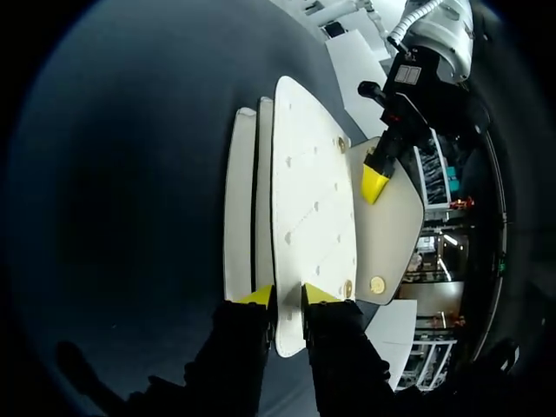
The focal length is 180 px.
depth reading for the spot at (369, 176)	18 cm
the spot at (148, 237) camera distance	9 cm
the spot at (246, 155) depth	15 cm
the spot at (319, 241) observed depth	14 cm
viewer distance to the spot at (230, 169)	14 cm
